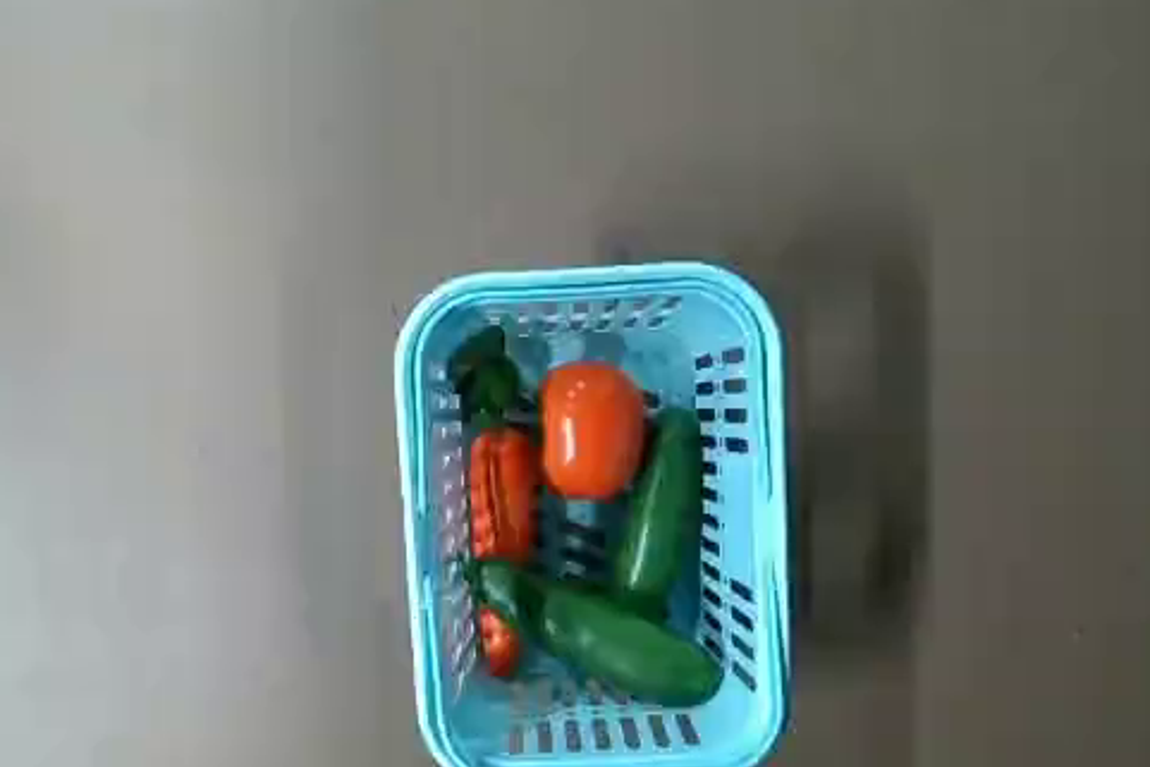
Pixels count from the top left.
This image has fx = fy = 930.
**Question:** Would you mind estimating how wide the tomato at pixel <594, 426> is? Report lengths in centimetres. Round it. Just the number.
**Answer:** 6

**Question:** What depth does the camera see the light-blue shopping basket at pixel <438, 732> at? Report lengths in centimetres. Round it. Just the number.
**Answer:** 48

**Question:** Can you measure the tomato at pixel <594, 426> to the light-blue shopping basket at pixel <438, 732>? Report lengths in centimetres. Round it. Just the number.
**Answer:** 20

